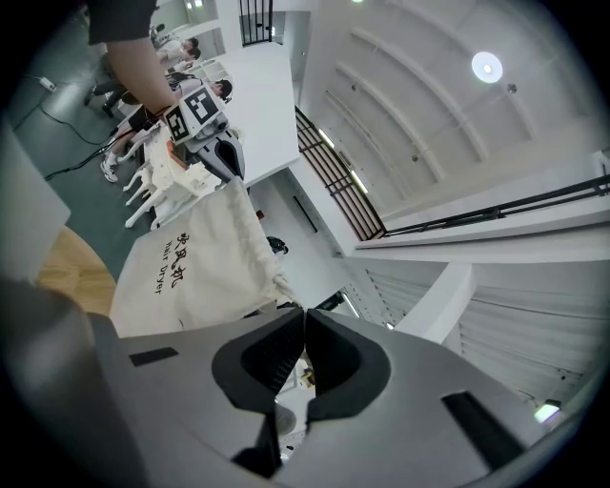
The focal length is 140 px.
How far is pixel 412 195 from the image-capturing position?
4.314 meters

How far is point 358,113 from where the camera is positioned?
160.96 inches

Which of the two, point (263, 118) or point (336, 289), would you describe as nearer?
point (263, 118)

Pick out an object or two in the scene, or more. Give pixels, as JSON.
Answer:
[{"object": "drawstring", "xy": [285, 291]}, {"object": "bag", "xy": [191, 268]}]

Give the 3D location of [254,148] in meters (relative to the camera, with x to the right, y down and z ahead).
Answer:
(-0.660, -1.135, 1.575)

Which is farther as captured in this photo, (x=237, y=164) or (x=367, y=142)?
(x=367, y=142)

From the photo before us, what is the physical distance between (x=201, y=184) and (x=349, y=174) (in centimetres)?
321.0

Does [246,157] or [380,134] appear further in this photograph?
[380,134]

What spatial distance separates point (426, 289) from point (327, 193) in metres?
2.658

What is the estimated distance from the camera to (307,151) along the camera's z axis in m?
3.337

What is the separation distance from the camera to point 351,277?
14.251ft

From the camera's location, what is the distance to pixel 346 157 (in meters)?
5.780

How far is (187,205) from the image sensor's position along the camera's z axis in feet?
4.596

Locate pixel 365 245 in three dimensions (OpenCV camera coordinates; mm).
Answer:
(1145, 129, 2750)

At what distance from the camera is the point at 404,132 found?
3252 millimetres

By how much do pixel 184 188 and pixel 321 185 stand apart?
2678 mm

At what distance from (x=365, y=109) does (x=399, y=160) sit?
2146 mm

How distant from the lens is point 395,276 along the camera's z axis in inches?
89.16
